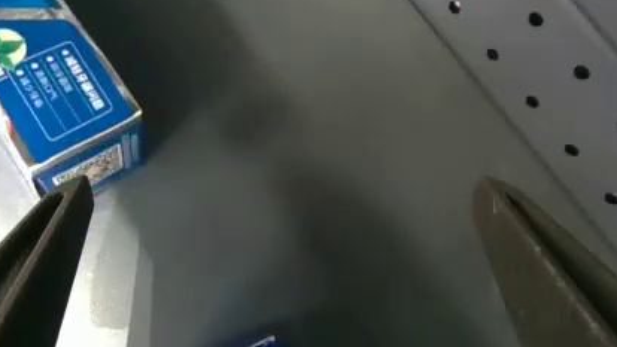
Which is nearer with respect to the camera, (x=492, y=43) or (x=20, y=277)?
(x=20, y=277)

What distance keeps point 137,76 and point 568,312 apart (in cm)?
16.2

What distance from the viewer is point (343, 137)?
20.8 cm

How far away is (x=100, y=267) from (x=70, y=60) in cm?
7.0

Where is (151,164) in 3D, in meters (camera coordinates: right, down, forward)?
(-0.059, -0.003, 0.182)

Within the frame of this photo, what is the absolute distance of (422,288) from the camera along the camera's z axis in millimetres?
199

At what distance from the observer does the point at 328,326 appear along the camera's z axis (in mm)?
183

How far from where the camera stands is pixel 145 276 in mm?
168

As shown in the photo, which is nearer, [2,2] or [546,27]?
[2,2]

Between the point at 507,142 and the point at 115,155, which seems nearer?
the point at 115,155

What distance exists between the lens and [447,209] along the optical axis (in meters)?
0.212

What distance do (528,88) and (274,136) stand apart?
10.2cm

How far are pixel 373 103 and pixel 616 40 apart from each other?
0.270 ft

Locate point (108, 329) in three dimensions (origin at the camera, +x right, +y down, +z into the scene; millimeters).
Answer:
(-68, 53, 158)

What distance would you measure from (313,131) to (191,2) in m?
0.074

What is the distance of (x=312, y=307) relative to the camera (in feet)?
0.602

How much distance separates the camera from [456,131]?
0.734ft

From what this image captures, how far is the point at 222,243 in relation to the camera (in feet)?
0.590

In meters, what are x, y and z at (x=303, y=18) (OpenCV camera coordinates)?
(-0.003, -0.066, 0.220)

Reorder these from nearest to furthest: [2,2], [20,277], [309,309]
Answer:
[20,277]
[2,2]
[309,309]

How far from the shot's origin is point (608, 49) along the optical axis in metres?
0.187

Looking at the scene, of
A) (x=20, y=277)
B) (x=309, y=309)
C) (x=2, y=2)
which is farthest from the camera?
(x=309, y=309)

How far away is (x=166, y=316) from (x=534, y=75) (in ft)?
0.549
